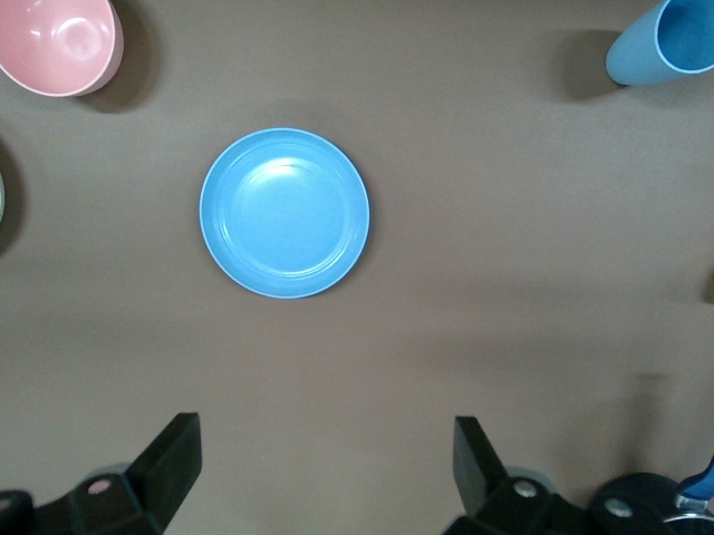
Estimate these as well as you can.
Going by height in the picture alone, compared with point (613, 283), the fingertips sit lower.
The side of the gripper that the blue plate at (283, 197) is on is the left.
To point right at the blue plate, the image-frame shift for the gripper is up.
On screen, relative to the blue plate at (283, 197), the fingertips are lower.
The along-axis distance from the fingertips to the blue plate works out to 15 in.
